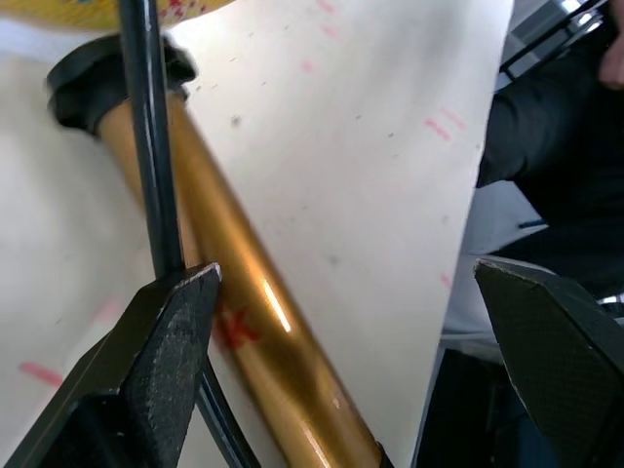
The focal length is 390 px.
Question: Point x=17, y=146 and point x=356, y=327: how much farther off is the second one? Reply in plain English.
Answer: Behind point x=17, y=146, at a greater camera distance, sits point x=356, y=327, by 4.1 centimeters.

